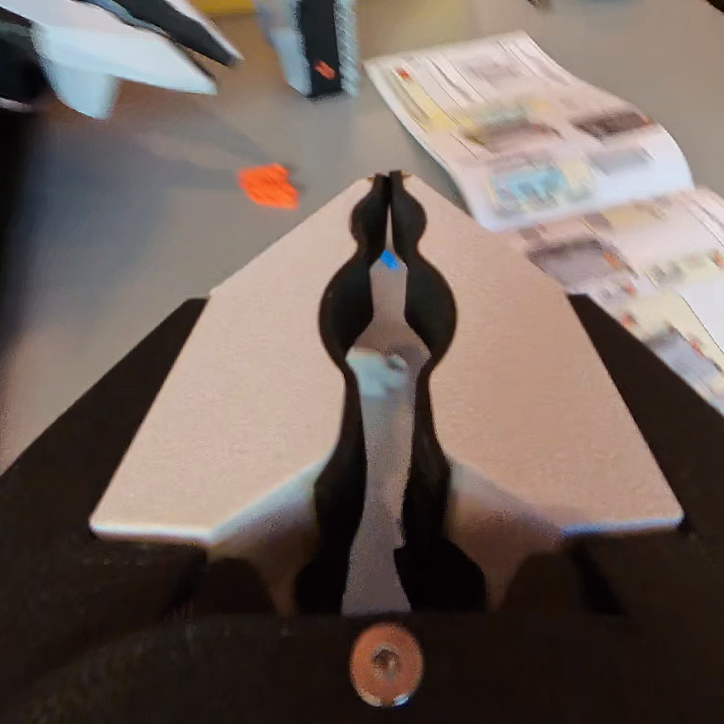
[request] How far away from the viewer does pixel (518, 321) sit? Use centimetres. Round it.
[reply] 9 centimetres
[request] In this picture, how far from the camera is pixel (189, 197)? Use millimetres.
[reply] 316 millimetres
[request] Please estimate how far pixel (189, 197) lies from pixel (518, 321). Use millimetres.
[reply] 265 millimetres
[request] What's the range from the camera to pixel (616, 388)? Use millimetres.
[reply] 81 millimetres
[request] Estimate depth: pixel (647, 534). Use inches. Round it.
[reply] 3 inches
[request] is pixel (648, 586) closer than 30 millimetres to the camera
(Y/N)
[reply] N
